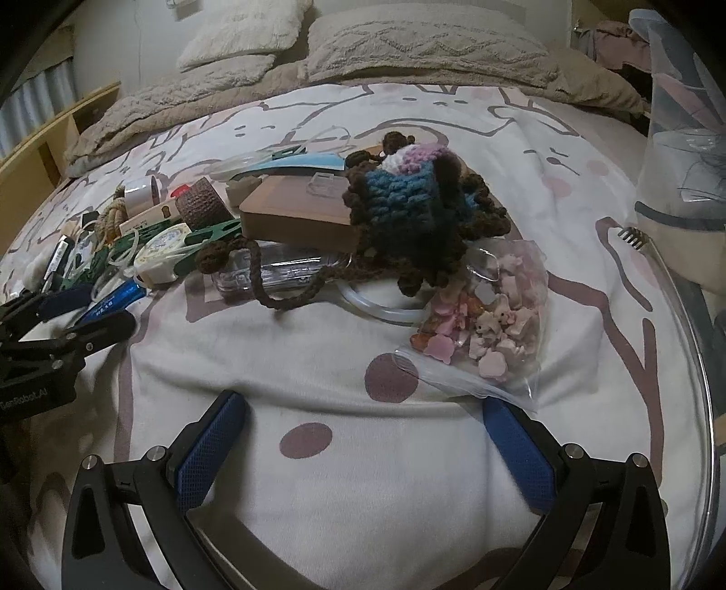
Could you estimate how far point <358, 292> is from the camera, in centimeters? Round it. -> 12 centimeters.
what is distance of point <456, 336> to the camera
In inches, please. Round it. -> 4 inches.
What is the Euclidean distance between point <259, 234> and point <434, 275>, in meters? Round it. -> 0.08 meters.
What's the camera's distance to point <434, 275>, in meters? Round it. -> 0.09 meters.
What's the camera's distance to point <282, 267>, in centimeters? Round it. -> 12 centimeters.
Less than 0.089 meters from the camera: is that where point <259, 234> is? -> No.
